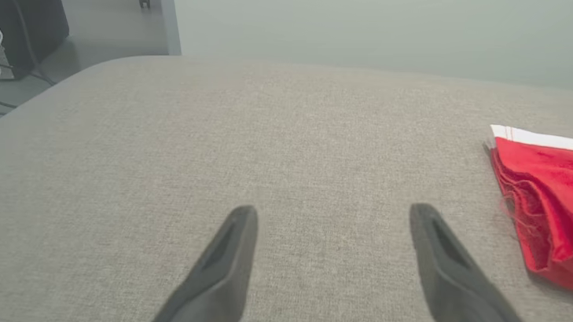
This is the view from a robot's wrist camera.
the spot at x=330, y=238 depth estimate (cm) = 23.4
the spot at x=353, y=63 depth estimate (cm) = 71.9
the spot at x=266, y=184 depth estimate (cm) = 27.5
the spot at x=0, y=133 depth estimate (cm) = 34.8
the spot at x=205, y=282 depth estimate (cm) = 7.8
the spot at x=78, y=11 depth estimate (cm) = 215.2
